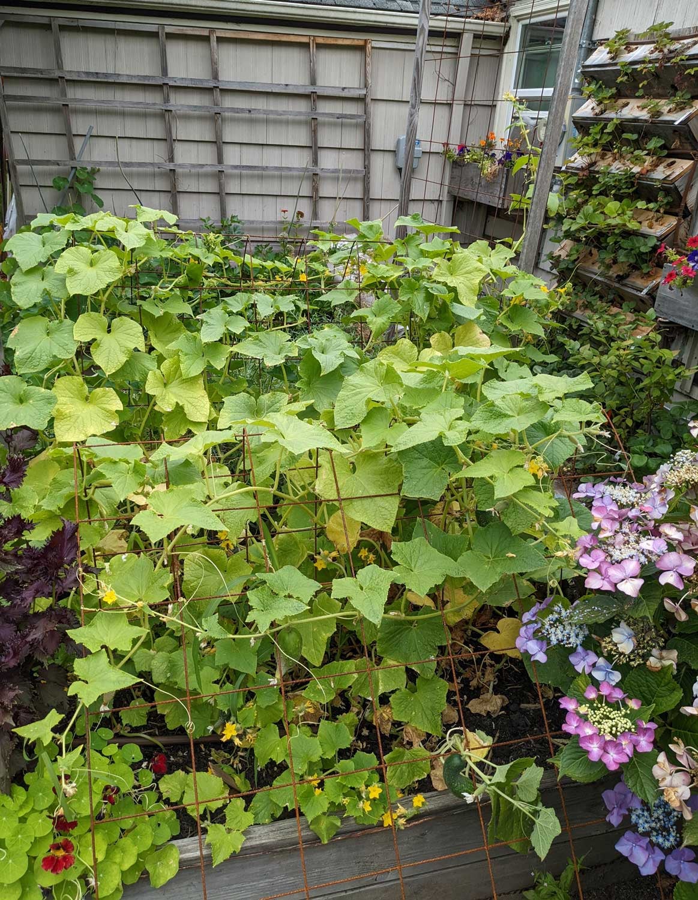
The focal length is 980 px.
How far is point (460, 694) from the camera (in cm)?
325.7
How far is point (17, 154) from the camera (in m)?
6.17
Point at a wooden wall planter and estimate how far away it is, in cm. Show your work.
Location: (614, 276)
Edges: (556, 251), (654, 293)
Size in the image = √((654 − 556)² + (293 − 251)²) = 107 px
Actual size ≈ 49.0 cm
Depth = focal length × actual size / size in the image = 980 × 49.0 / 107 = 448.8 cm
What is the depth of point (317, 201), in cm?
667.4
